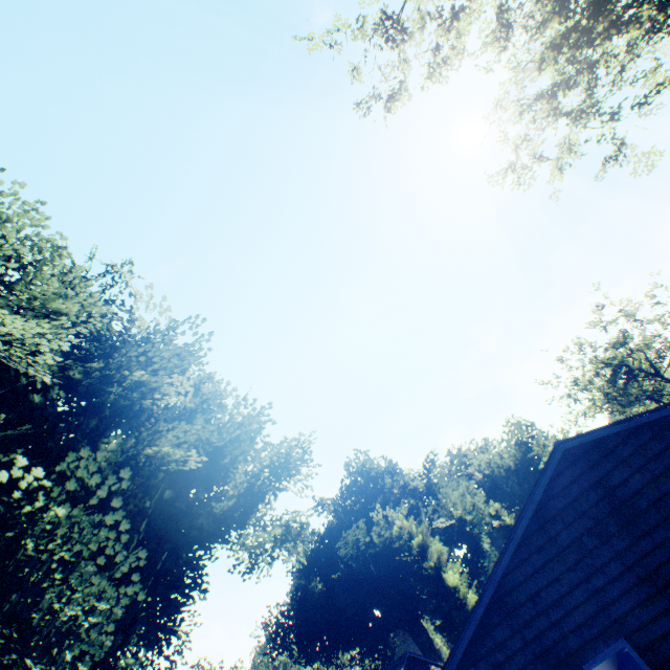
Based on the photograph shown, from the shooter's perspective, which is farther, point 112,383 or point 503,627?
point 112,383

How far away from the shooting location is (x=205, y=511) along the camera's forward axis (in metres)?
25.3

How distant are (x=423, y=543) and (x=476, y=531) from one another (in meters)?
15.5

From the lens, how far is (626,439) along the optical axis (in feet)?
26.3

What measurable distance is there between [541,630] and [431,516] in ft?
139

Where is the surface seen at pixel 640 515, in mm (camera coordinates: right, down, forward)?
(6704, 3967, 7359)

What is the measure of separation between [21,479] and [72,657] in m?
6.68

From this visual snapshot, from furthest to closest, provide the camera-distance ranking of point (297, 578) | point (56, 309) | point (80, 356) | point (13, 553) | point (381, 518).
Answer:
point (381, 518) > point (297, 578) > point (80, 356) > point (56, 309) > point (13, 553)

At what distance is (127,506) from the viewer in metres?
22.0

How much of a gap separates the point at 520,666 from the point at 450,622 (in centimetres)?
2847

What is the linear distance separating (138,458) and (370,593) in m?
29.9

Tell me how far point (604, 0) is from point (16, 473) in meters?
25.0

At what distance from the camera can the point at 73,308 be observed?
19.8 metres

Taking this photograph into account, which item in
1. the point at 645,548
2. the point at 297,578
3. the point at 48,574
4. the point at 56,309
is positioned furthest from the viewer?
the point at 297,578

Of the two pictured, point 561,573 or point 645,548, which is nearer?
point 645,548

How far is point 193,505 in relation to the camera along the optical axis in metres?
26.9

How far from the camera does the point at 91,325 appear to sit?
21234 mm

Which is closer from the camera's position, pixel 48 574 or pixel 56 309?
pixel 48 574

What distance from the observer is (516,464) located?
79.7 m

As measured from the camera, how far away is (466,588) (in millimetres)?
29297

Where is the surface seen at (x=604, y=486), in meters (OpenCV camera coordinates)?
(6.35, 3.56, 7.89)

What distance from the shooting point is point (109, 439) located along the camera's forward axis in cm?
2112

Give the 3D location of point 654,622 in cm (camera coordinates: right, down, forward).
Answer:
(632, 568, 662)
